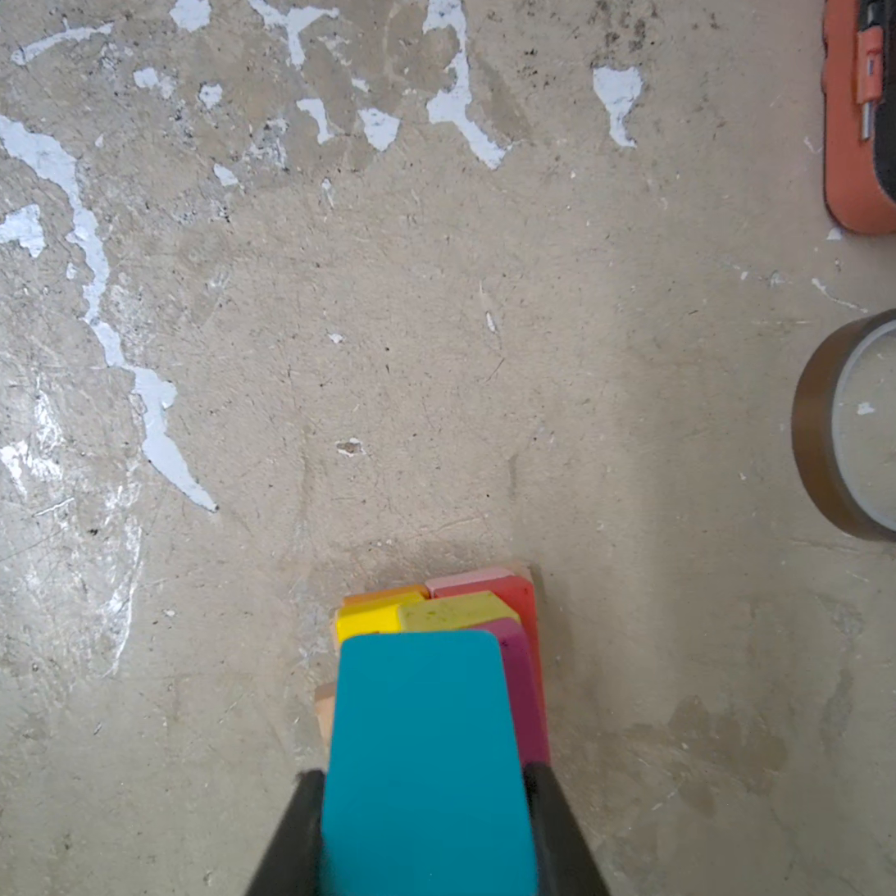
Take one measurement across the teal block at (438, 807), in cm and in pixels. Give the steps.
Physical size ~ 3.0 cm
Edge pixels: (323, 807), (526, 807)
Size in pixels = 526 - 323 = 203 px
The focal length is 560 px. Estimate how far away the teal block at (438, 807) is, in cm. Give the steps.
Depth = focal length * physical size / size in pixels = 560 * 3.0 / 203 = 8.3 cm
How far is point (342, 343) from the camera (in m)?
0.205
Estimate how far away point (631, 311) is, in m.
0.223
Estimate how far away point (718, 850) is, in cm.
23.4
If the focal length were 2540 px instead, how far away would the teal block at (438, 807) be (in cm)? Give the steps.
Depth = focal length * physical size / size in pixels = 2540 * 3.0 / 203 = 37.5 cm
